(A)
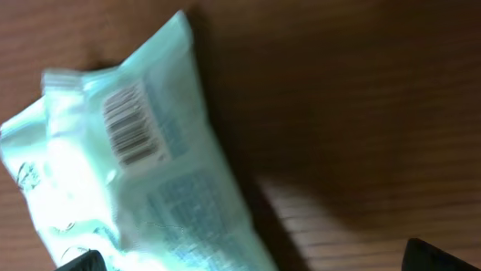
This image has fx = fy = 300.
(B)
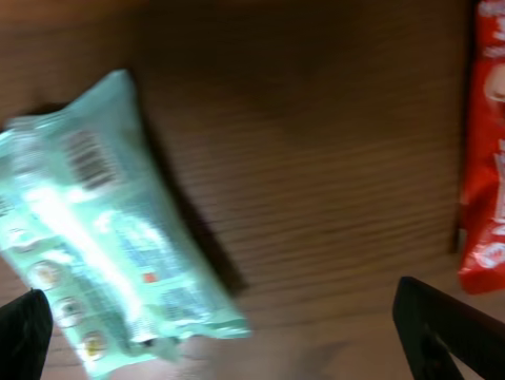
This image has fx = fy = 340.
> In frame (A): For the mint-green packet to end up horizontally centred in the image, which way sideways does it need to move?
right
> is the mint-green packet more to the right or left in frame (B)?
left
